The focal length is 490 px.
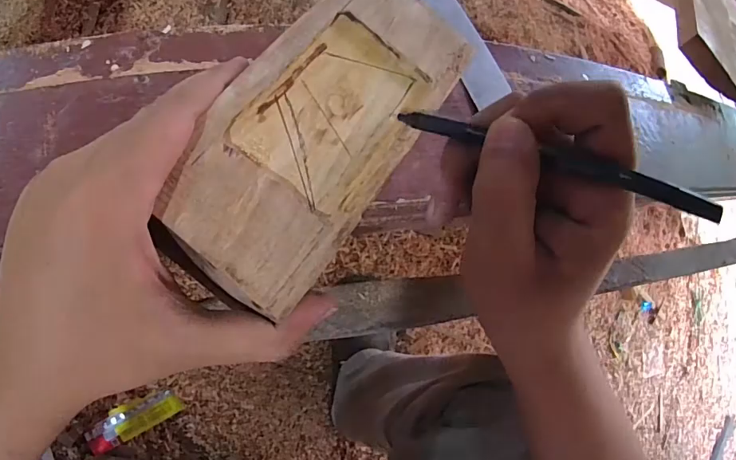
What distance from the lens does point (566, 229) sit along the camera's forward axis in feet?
0.604

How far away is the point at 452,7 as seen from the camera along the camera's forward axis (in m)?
0.329

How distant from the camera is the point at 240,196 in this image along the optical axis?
0.174 meters

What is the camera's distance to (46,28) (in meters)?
0.641

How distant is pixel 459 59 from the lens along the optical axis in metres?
0.232

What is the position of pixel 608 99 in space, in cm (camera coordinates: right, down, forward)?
(8.8, -4.6, 15.6)

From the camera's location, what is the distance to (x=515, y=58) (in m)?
0.353

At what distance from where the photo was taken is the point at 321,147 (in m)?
0.197

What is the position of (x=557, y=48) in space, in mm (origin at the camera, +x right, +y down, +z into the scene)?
(441, -400, 989)

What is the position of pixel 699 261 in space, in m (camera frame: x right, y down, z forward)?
(0.375, 0.024, 0.451)

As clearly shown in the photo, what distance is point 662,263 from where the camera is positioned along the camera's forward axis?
0.430 m

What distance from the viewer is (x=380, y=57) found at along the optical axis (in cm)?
21.9
